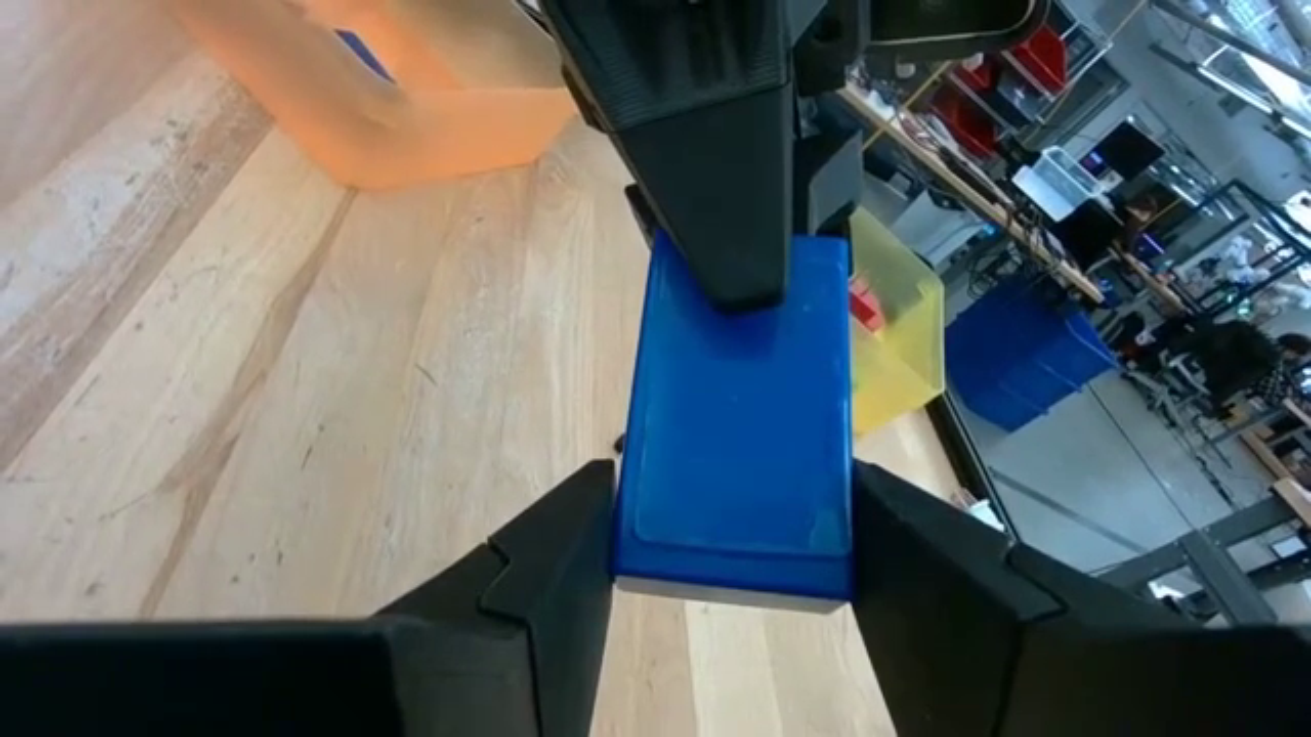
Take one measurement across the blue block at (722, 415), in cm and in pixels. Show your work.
Actual size ≈ 3.3 cm
Edge pixels: (629, 413), (848, 419)
Apparent size = sqrt((848 - 629)^2 + (419 - 413)^2) = 219 px
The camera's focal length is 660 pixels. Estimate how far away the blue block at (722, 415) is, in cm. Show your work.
Depth = focal length * actual size / apparent size = 660 * 3.3 / 219 = 9.9 cm
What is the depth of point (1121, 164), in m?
4.90
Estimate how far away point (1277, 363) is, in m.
4.31
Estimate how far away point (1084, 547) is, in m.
3.00
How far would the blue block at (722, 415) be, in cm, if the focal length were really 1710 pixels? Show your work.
Depth = focal length * actual size / apparent size = 1710 * 3.3 / 219 = 25.8 cm
